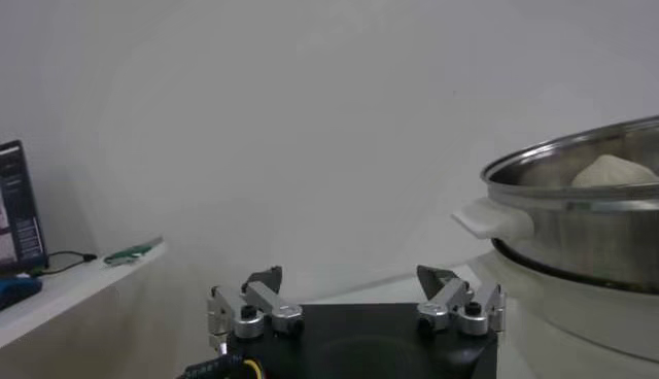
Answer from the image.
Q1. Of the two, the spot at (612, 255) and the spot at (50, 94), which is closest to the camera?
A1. That would be the spot at (612, 255).

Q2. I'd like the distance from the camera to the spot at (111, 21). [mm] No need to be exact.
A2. Approximately 675 mm.

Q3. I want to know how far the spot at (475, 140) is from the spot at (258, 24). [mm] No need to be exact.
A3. It comes to 464 mm.

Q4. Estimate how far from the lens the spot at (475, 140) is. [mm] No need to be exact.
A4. I'd estimate 626 mm.

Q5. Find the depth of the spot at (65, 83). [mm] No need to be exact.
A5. Looks like 706 mm.

